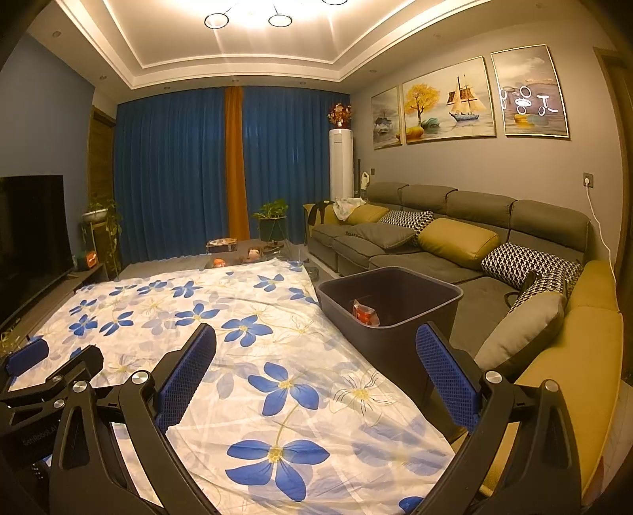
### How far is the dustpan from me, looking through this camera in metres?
I can't tell, because I don't see any dustpan.

